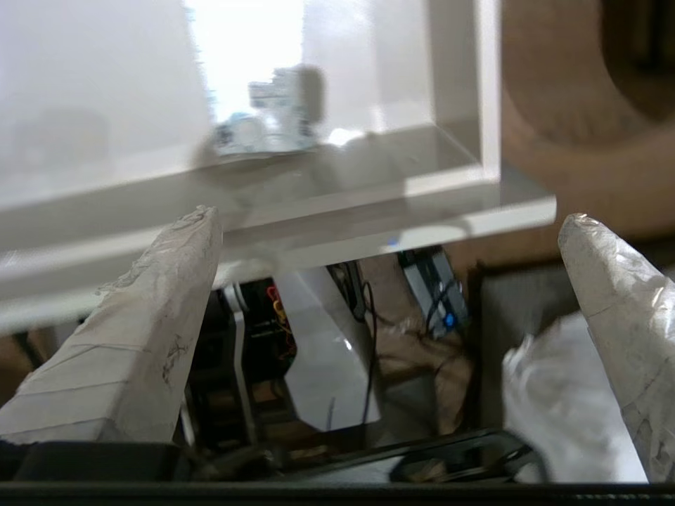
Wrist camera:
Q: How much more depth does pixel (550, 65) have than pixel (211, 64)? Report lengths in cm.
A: 42.3 centimeters
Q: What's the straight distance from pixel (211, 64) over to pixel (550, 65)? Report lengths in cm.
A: 69.7 centimeters
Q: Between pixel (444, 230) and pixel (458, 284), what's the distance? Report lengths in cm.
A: 73.0 centimeters
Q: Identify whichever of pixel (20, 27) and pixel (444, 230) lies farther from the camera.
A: Pixel (20, 27)
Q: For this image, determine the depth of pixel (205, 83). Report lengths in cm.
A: 45.9 centimeters
